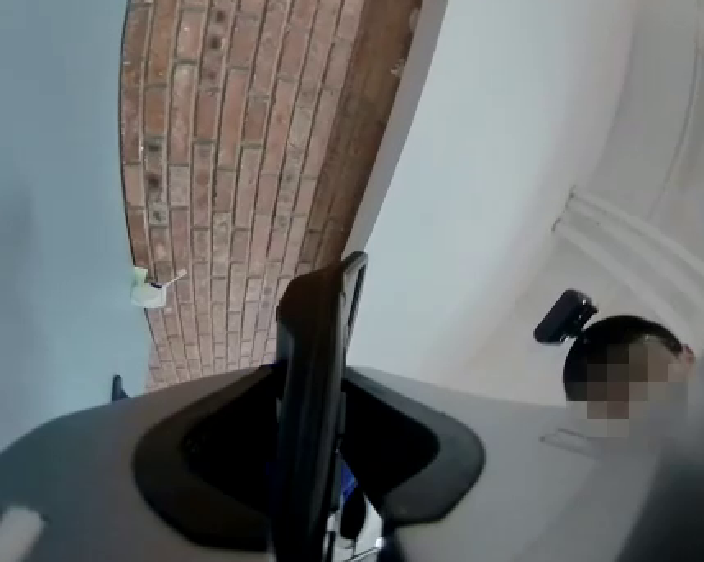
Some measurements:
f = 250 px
Quick one: depth of the spot at pixel (383, 54)? Reply in plain English. Answer: It's about 1.7 feet away.
Find the distance between the spot at pixel (507, 339) and the camera. Reply in plain English. Answer: Roughly 6.1 feet.
Pick the farther one: the spot at pixel (475, 346) or the spot at pixel (443, 331). Reply in plain English. Answer: the spot at pixel (475, 346)
What's the distance to the spot at pixel (248, 28) from the camera position? Reply in plain English. Answer: 1.1 feet from the camera.
Who is nearer to the camera, the spot at pixel (210, 271) or the spot at pixel (383, 366)? Reply in plain English. Answer: The spot at pixel (210, 271) is closer.
Find the distance between the spot at pixel (383, 54) and the spot at pixel (443, 331). Reply in plain English. Answer: Straight line: 4.4 feet.
